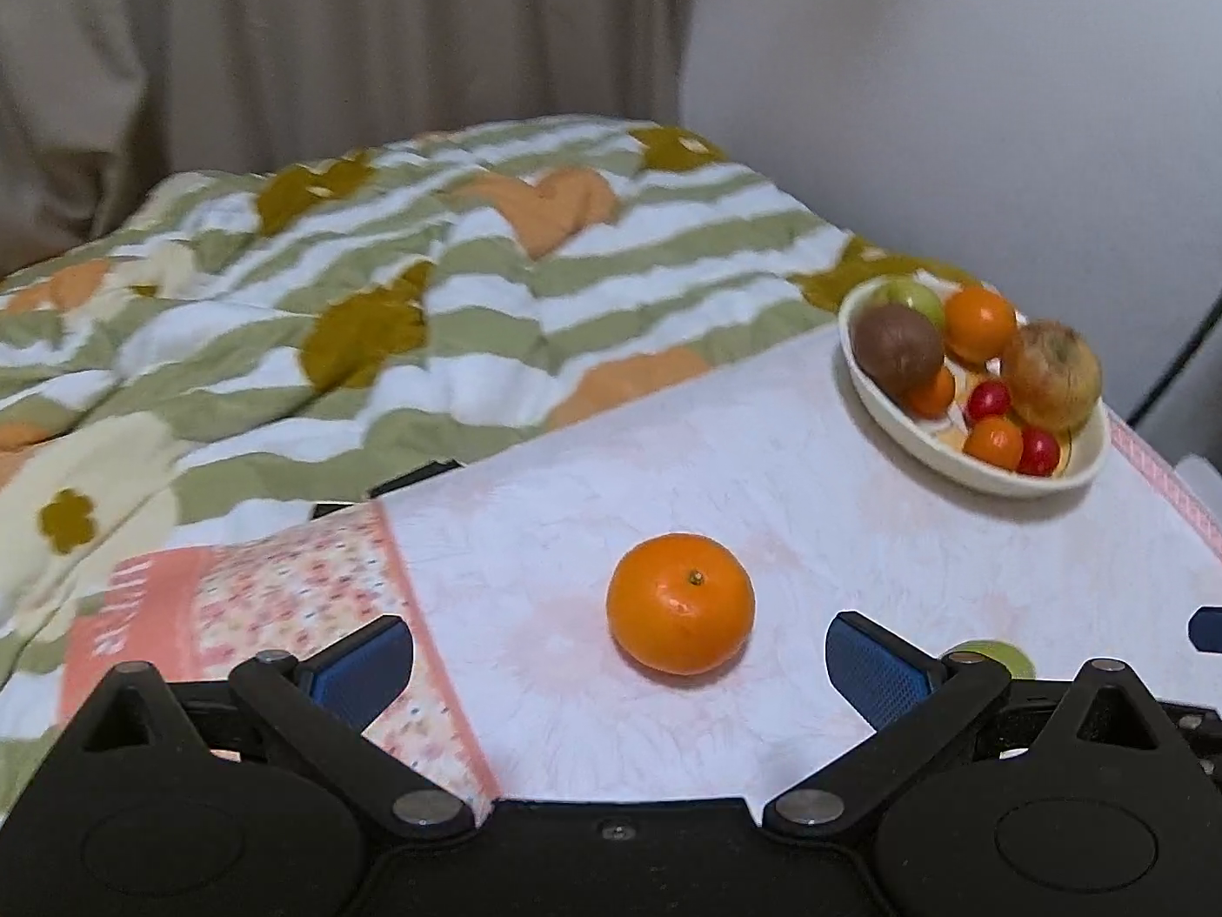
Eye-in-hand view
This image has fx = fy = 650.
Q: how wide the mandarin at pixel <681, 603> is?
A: 59 millimetres.
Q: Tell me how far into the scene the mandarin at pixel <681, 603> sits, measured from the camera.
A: 237 millimetres.
